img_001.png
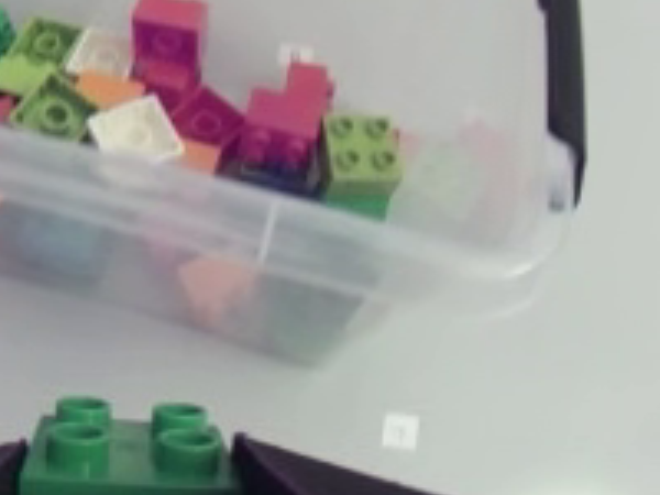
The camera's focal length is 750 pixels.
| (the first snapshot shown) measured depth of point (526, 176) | 188mm |
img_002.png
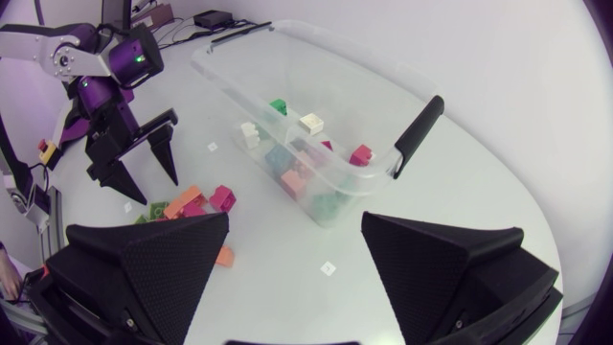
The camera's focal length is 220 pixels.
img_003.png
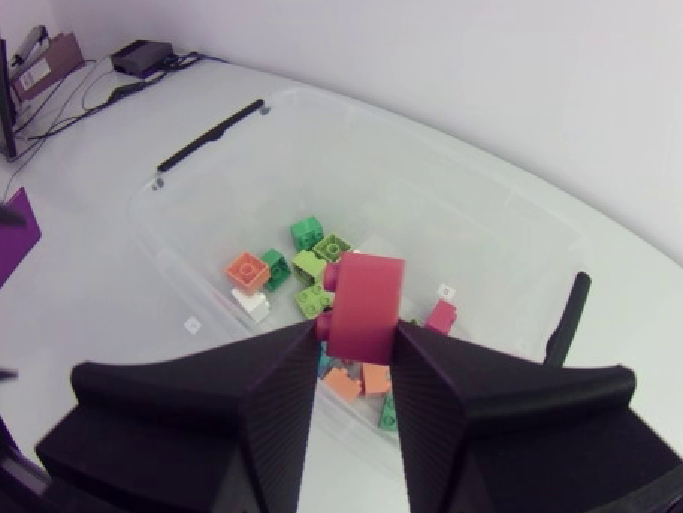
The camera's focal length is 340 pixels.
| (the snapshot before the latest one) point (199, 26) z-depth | 862mm |
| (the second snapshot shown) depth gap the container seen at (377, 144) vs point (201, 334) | 123mm |
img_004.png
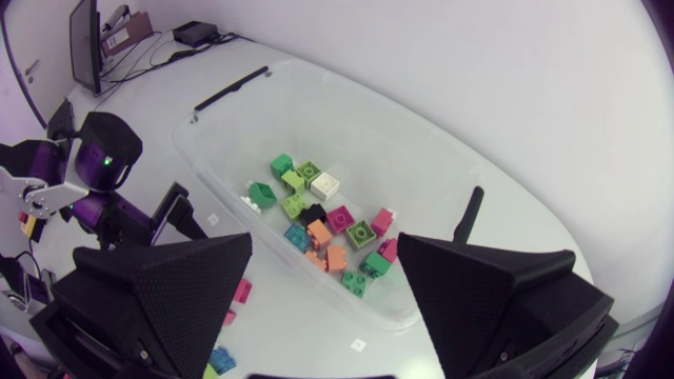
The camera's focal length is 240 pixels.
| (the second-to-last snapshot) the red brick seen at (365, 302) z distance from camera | 95mm |
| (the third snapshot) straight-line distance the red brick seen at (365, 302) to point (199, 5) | 872mm |
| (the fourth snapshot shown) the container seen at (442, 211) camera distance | 252mm |
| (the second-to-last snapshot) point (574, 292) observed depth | 158mm |
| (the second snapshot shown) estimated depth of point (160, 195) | 313mm |
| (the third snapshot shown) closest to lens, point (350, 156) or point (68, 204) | point (350, 156) |
